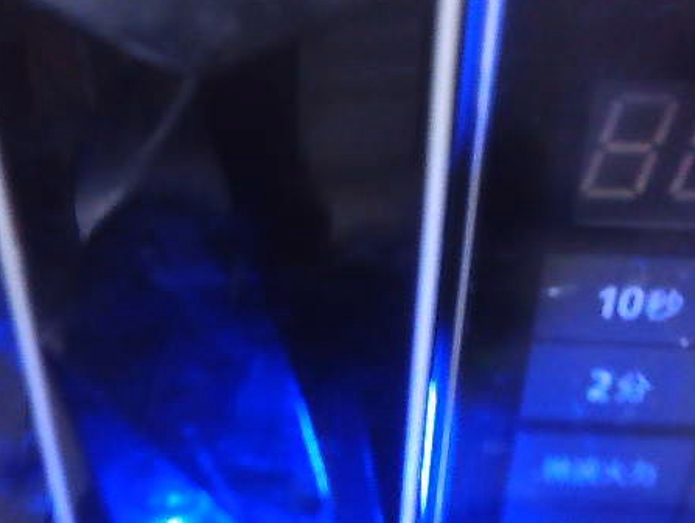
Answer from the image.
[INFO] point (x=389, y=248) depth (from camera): 6 centimetres.
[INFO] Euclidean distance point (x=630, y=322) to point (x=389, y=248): 5 centimetres.
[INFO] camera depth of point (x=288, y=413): 7 centimetres.
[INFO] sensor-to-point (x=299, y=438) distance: 7 centimetres.
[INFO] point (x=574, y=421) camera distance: 11 centimetres.
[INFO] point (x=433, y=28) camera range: 5 centimetres.
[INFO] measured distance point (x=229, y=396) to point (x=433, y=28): 4 centimetres.
